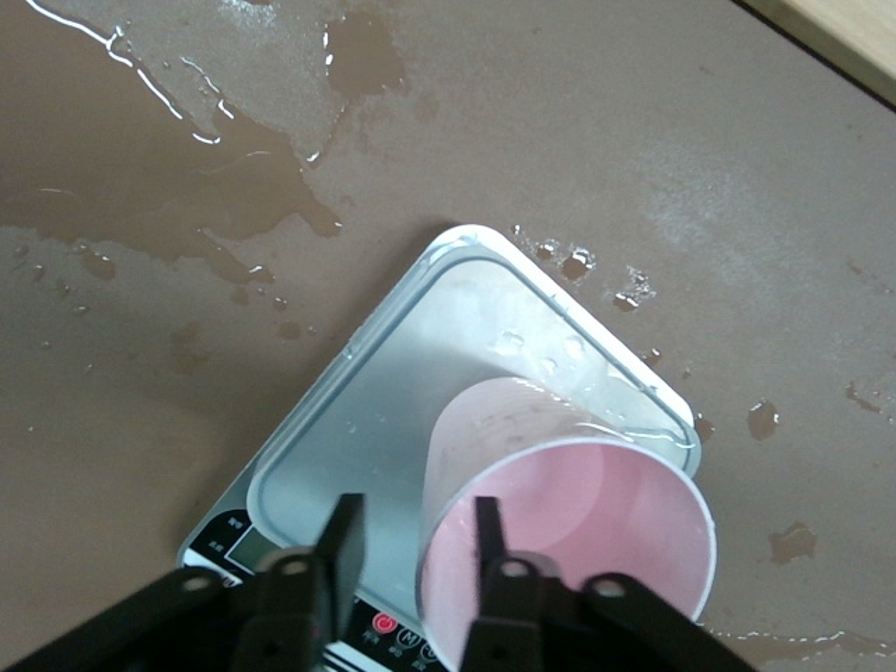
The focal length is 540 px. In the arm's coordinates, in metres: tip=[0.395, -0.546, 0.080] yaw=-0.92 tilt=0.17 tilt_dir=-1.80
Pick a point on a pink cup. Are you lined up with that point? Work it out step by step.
Pink cup: pixel (588, 520)
Going straight down, the gripper lands at: (418, 547)
Gap right in the image ~ 0.065 m
Gap up in the image ~ -0.015 m (measured in the arm's xy plane; from this camera angle, the point appears above the landing spot)
Image right, in the arm's axes = (cos(yaw), sin(yaw)) = (cos(-0.92), sin(-0.92)) = (0.606, -0.796)
Image up, in the arm's axes = (-sin(yaw), cos(yaw)) = (0.796, 0.606)
Move = gap right * image right + gap up * image up = 0.065 * (0.606, -0.796) + (-0.015) * (0.796, 0.606) = (0.027, -0.061) m
Goal = tip + move = (0.395, -0.546) + (0.027, -0.061) = (0.422, -0.607) m
Distance to move = sqrt(0.027**2 + (-0.061)**2) = 0.067 m
Lined up (within 0.02 m)? 0.067 >= 0.02, so no
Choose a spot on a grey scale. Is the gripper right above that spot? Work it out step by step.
Grey scale: pixel (380, 422)
Going straight down, the gripper lands at: (418, 547)
Gap right in the image ~ -0.011 m
Gap up in the image ~ 0.022 m
Image right, in the arm's axes = (cos(yaw), sin(yaw)) = (cos(-0.92), sin(-0.92)) = (0.606, -0.796)
Image up, in the arm's axes = (-sin(yaw), cos(yaw)) = (0.796, 0.606)
Move = gap right * image right + gap up * image up = -0.011 * (0.606, -0.796) + 0.022 * (0.796, 0.606) = (0.011, 0.022) m
Goal = tip + move = (0.395, -0.546) + (0.011, 0.022) = (0.406, -0.524) m
Distance to move = sqrt(0.011**2 + 0.022**2) = 0.025 m
Lined up (within 0.02 m)? 0.025 >= 0.02, so no
